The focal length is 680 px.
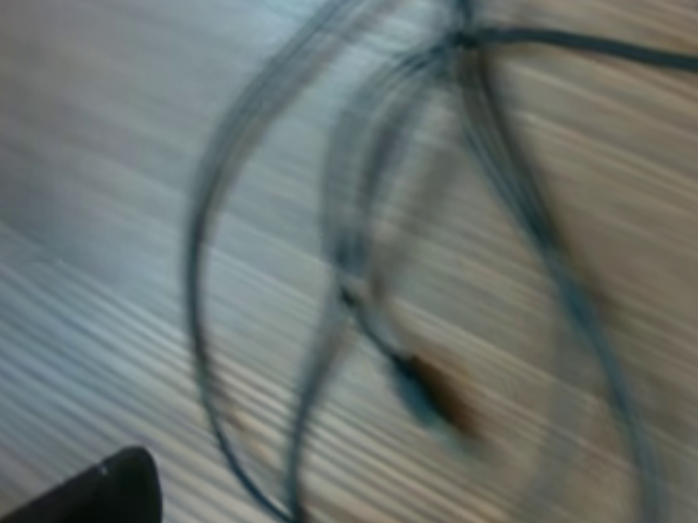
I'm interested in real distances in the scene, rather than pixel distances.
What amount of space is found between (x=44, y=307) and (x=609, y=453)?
0.690 ft

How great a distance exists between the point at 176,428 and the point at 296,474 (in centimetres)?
5.0

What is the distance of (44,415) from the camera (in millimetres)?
287

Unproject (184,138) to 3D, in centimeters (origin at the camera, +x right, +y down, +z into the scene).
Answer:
(-5.2, -4.0, 22.8)

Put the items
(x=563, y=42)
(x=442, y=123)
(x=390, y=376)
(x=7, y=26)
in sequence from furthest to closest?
(x=7, y=26) → (x=390, y=376) → (x=442, y=123) → (x=563, y=42)

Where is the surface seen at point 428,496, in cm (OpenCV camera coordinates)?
(2.5, 7.3, 21.2)

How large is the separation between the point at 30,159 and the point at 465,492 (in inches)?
7.59

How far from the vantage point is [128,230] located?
248mm

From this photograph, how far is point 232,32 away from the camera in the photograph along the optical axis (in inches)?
8.34

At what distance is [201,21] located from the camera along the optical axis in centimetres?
21.6

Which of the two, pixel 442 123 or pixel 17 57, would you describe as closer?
pixel 442 123

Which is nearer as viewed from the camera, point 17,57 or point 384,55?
point 384,55

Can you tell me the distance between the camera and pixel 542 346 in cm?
18.5

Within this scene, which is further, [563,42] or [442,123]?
[442,123]

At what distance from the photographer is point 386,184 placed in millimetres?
198

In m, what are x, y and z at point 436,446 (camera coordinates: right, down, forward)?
(0.027, 0.057, 0.207)

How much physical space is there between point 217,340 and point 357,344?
0.174 feet

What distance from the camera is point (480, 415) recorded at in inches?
7.80

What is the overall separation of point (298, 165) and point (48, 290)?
12.0 centimetres

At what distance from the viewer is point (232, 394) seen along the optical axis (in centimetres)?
24.1

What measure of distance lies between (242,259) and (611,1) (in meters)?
0.136

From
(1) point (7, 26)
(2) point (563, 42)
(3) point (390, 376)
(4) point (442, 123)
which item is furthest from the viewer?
(1) point (7, 26)

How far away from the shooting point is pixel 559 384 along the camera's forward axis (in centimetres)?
18.5
